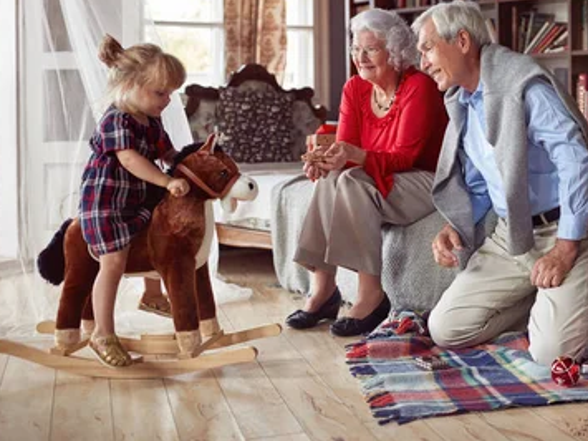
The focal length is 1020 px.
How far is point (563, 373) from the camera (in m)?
2.586
